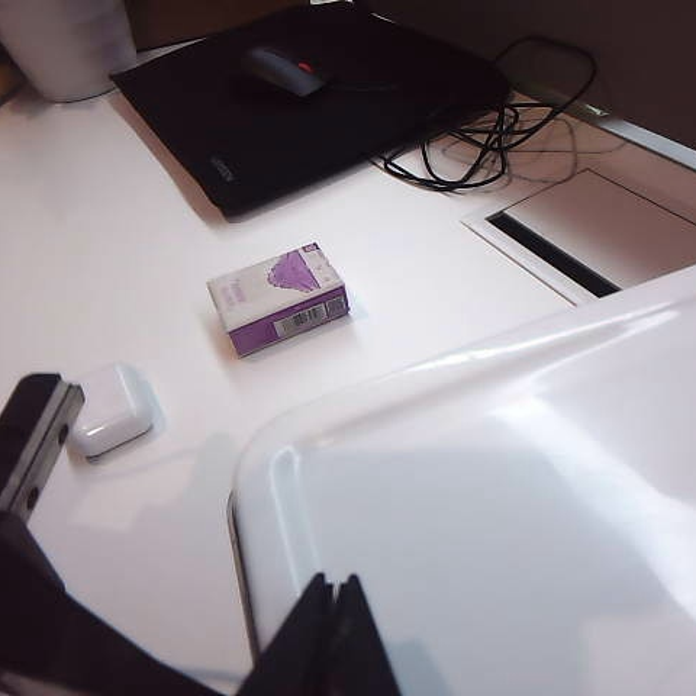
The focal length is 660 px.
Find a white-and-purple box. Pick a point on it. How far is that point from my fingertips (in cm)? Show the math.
Where the fingertips would meet: at (338, 602), depth ≈ 9.6 cm
White-and-purple box: at (280, 297), depth ≈ 39.6 cm
Ahead = object depth - fingertip depth = 39.6 - 9.6 = 30.0 cm
Right of the fingertips ≈ -6.3 cm
Down from the fingertips ≈ -6.6 cm
Distance = sqrt(ahead^2 + right^2 + down^2) = sqrt(30.0^2 + (-6.3)^2 + (-6.6)^2) = 31.4 cm
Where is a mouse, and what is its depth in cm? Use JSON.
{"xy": [283, 65], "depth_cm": 60.8}
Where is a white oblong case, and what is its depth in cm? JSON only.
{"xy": [115, 409], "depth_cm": 36.0}
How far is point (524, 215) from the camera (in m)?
0.463
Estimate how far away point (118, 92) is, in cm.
75.8
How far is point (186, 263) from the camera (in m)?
0.489
